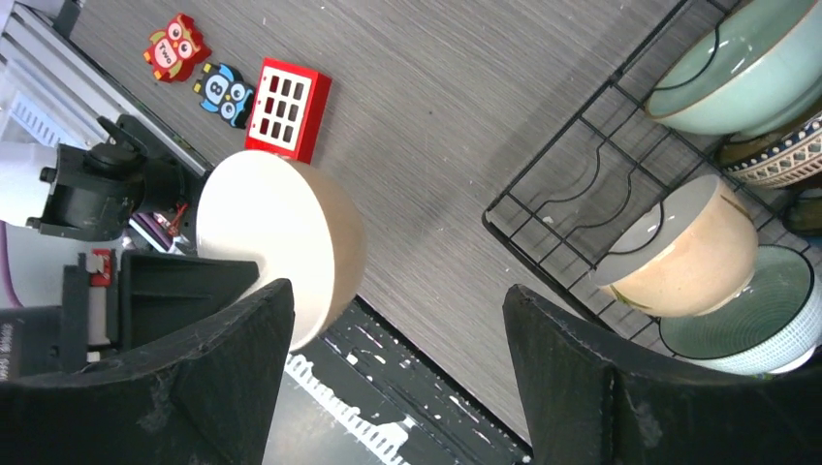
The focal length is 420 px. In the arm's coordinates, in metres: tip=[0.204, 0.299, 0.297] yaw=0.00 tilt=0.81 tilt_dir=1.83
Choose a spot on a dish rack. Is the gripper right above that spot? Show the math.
Dish rack: at (615, 162)
Where the gripper would land: (474, 230)
Gap right in the picture ~ 0.127 m
Gap up in the picture ~ 0.065 m
Picture right, in the arm's axes = (cos(yaw), sin(yaw)) = (cos(0.00), sin(0.00)) = (1.000, 0.000)
Picture up, in the arm's axes = (-sin(yaw), cos(yaw)) = (0.000, 1.000)
Move = gap right * picture right + gap up * picture up = 0.127 * (1.000, 0.000) + 0.065 * (0.000, 1.000) = (0.127, 0.065) m
New position = tip + move = (0.204, 0.299) + (0.127, 0.065) = (0.331, 0.364) m
Distance to move = sqrt(0.127**2 + 0.065**2) = 0.143 m
Lined up (within 0.02 m)? 0.143 >= 0.02, so no
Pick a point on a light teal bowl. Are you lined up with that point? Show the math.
Light teal bowl: at (757, 86)
Where the gripper would land: (474, 230)
Gap right in the picture ~ 0.181 m
Gap up in the picture ~ 0.100 m
Picture right, in the arm's axes = (cos(yaw), sin(yaw)) = (cos(0.00), sin(0.00)) = (1.000, 0.000)
Picture up, in the arm's axes = (-sin(yaw), cos(yaw)) = (0.000, 1.000)
Move = gap right * picture right + gap up * picture up = 0.181 * (1.000, 0.000) + 0.100 * (0.000, 1.000) = (0.181, 0.100) m
New position = tip + move = (0.204, 0.299) + (0.181, 0.100) = (0.385, 0.399) m
Distance to move = sqrt(0.181**2 + 0.100**2) = 0.207 m
Lined up (within 0.02 m)? 0.207 >= 0.02, so no
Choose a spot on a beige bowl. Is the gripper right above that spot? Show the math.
Beige bowl: at (278, 215)
Where the gripper would land: (474, 230)
Gap right in the picture ~ -0.109 m
Gap up in the picture ~ 0.020 m
Picture right, in the arm's axes = (cos(yaw), sin(yaw)) = (cos(0.00), sin(0.00)) = (1.000, 0.000)
Picture up, in the arm's axes = (-sin(yaw), cos(yaw)) = (0.000, 1.000)
Move = gap right * picture right + gap up * picture up = -0.109 * (1.000, 0.000) + 0.020 * (0.000, 1.000) = (-0.109, 0.020) m
New position = tip + move = (0.204, 0.299) + (-0.109, 0.020) = (0.095, 0.319) m
Distance to move = sqrt((-0.109)**2 + 0.020**2) = 0.111 m
Lined up (within 0.02 m)? 0.111 >= 0.02, so no
